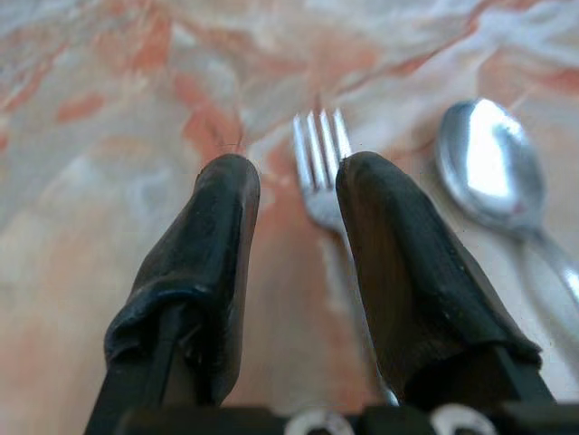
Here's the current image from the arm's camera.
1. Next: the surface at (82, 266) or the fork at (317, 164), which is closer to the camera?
The surface at (82, 266)
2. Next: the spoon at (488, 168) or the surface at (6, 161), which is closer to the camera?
The spoon at (488, 168)
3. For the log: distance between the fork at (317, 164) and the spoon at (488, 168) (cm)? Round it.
Approx. 7 cm
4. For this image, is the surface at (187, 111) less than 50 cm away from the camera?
Yep
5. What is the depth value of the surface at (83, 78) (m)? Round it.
Approx. 0.21 m
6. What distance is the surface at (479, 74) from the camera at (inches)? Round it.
Approx. 8 in
